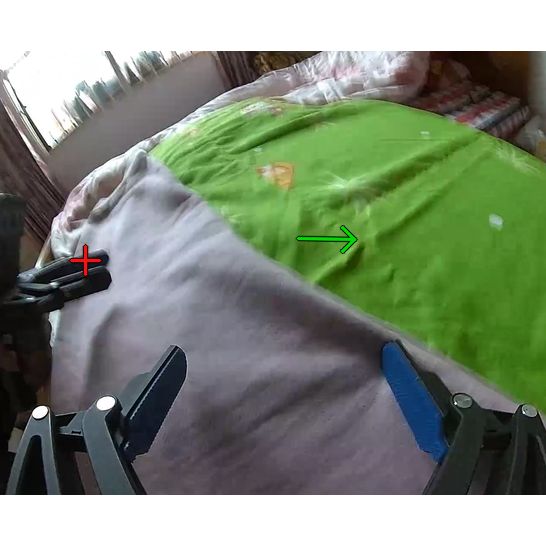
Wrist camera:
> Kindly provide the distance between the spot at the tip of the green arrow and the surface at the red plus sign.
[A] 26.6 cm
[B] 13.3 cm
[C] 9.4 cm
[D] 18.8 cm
A
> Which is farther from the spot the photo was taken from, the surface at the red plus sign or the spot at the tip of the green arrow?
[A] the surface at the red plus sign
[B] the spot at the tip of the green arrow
A
